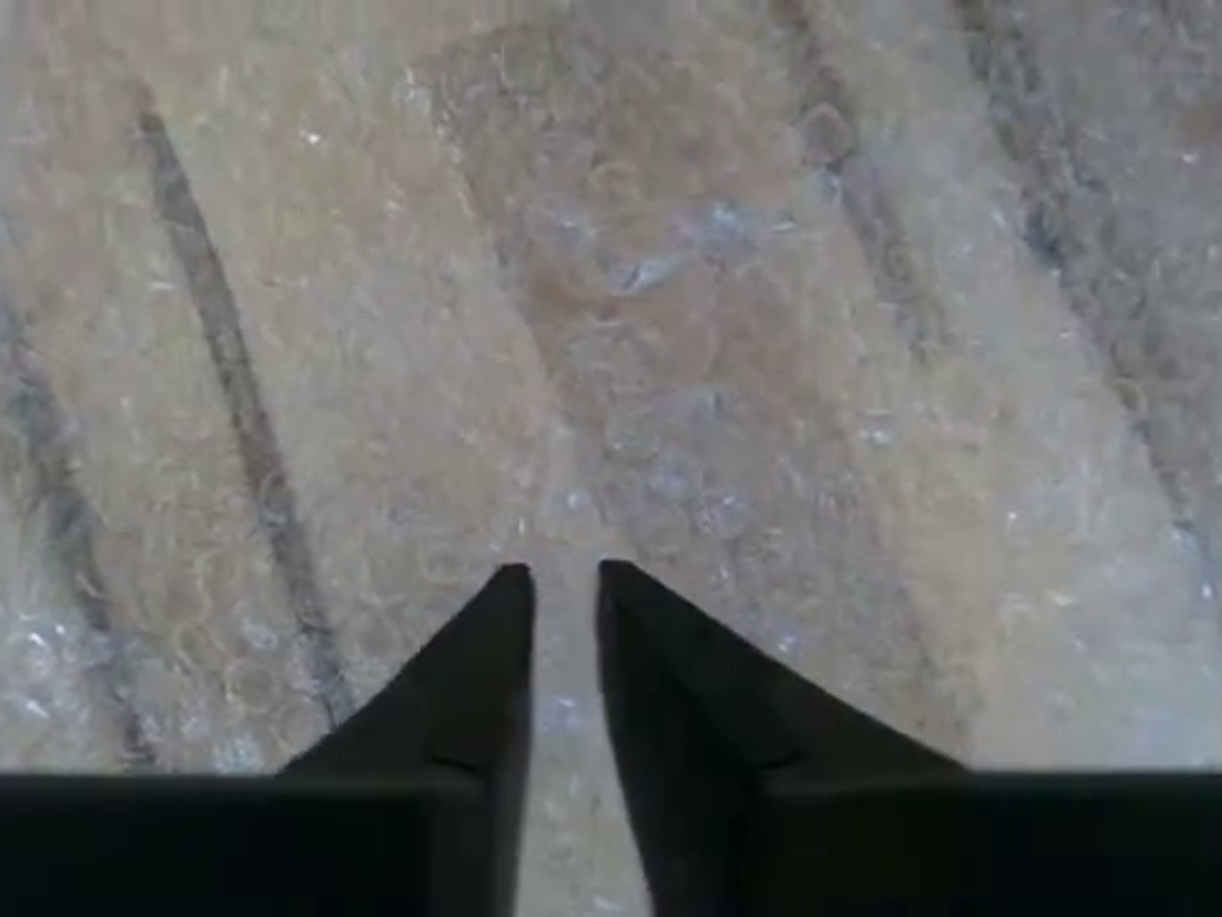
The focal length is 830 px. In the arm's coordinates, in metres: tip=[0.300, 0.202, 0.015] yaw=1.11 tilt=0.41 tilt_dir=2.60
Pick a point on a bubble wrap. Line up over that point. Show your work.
Bubble wrap: pixel (757, 304)
Going straight down, the gripper lands at: (557, 581)
Gap right in the picture ~ 0.035 m
Gap up in the picture ~ 0.048 m
Picture right, in the arm's axes = (cos(yaw), sin(yaw)) = (cos(1.11), sin(1.11)) = (0.445, 0.896)
Picture up, in the arm's axes = (-sin(yaw), cos(yaw)) = (-0.896, 0.445)
Move = gap right * picture right + gap up * picture up = 0.035 * (0.445, 0.896) + 0.048 * (-0.896, 0.445) = (-0.027, 0.053) m
New position = tip + move = (0.300, 0.202) + (-0.027, 0.053) = (0.273, 0.255) m
Length of the move = sqrt((-0.027)**2 + 0.053**2) = 0.059 m
Already lined up (within 0.02 m)? 0.059 >= 0.02, so no
